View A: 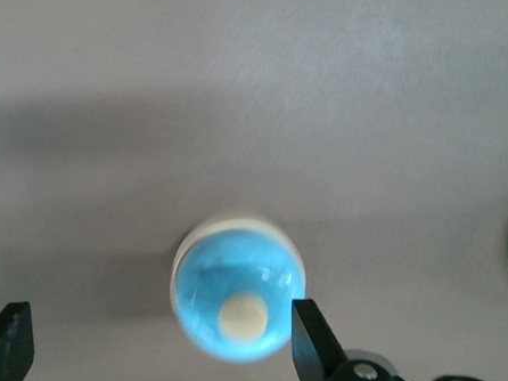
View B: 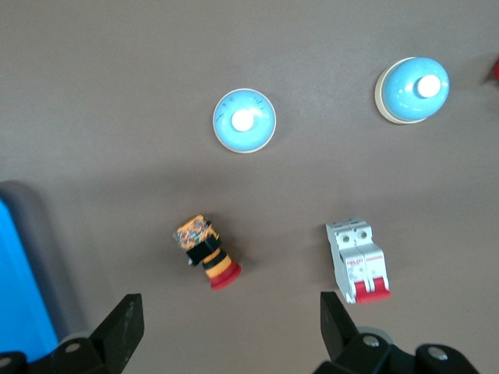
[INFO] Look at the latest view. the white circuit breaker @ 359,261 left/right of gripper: right
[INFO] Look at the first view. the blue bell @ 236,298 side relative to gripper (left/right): right
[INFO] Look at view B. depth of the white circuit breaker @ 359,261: 27.7 cm
